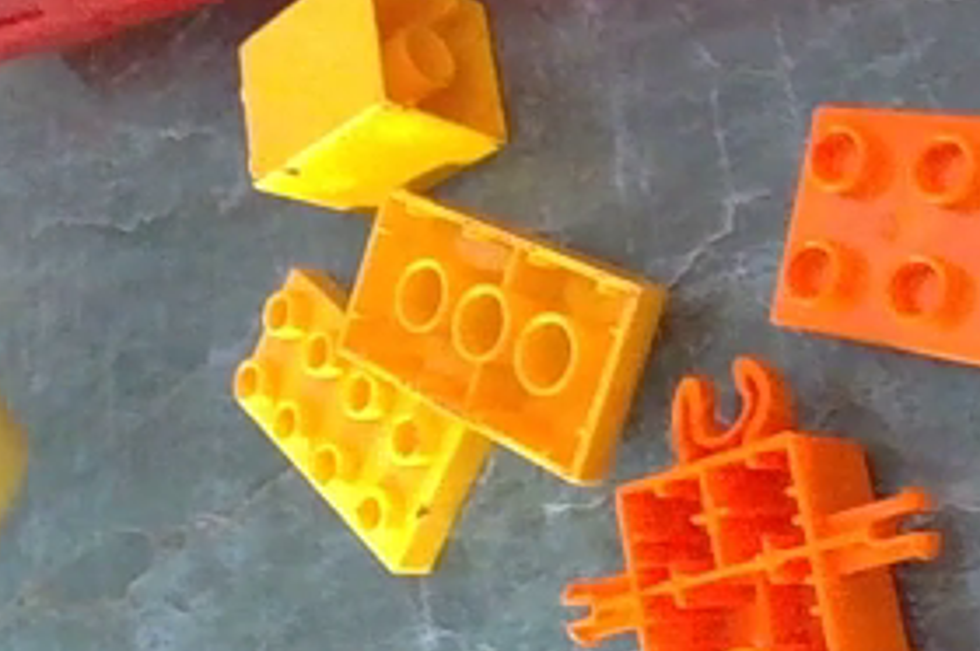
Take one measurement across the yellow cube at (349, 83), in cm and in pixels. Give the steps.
Physical span: about 4.8 cm
Edges: (245, 101), (490, 60)
Span in pixels = sqrt((490 - 245)^2 + (101 - 60)^2) = 248 px
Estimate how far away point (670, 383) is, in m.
0.228
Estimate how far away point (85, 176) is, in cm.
36.5
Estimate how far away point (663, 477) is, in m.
0.196
